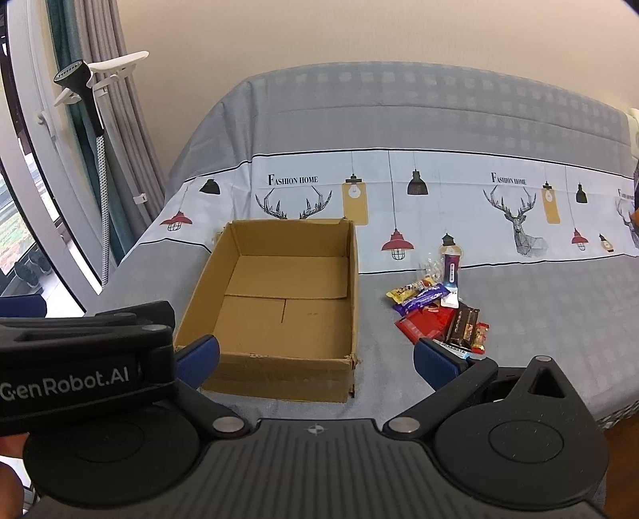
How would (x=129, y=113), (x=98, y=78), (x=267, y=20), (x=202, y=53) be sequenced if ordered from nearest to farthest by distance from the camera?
(x=98, y=78) → (x=267, y=20) → (x=202, y=53) → (x=129, y=113)

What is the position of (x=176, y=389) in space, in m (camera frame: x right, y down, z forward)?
(-0.039, 0.032, 0.070)

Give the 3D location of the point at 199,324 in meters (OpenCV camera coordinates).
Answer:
(-0.218, 0.098, 0.505)

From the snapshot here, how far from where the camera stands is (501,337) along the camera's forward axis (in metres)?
0.512

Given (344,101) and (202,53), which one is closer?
(344,101)

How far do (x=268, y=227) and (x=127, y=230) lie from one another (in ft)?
2.149

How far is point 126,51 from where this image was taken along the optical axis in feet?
2.359

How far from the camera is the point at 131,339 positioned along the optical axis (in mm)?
60

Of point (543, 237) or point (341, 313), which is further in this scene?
point (543, 237)

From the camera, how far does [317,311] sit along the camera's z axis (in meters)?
0.584

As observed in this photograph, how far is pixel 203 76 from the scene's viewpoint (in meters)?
0.823

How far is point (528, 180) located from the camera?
688 mm

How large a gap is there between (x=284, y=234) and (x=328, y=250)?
104 millimetres

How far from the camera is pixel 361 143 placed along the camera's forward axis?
71.1 centimetres

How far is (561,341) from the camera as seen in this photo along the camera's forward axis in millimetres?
470

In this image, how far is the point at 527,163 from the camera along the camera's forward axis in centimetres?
68.2

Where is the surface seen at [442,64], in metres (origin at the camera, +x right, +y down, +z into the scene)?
(0.351, -0.585, 0.649)

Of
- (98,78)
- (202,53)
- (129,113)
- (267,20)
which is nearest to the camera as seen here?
(98,78)

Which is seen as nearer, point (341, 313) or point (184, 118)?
point (341, 313)

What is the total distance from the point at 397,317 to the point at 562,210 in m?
0.653

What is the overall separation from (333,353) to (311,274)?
0.204m

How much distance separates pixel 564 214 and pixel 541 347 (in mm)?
484

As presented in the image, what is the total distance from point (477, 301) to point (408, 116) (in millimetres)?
499
